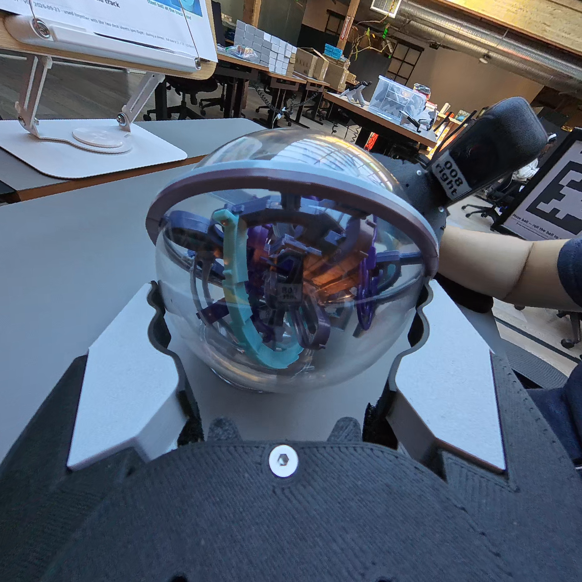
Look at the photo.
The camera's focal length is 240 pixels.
As for the spot at pixel (514, 329) and the spot at pixel (341, 162), the farther away is the spot at pixel (514, 329).
As for the spot at pixel (218, 301) and the spot at pixel (336, 413), the farther away is the spot at pixel (336, 413).
From where the picture was taken, the spot at pixel (278, 324) is about 111 mm away.
Looking at the spot at pixel (26, 84) and the spot at pixel (180, 290), the one further back is the spot at pixel (26, 84).
In the real scene, the spot at pixel (336, 413) and the spot at pixel (218, 301) are separated by 155 mm, point to point.
Between the spot at pixel (514, 329) and the spot at pixel (26, 84), the distance is 2602 mm.
The direct distance between the spot at pixel (341, 162) and the spot at pixel (180, 290) works out to 91 mm.
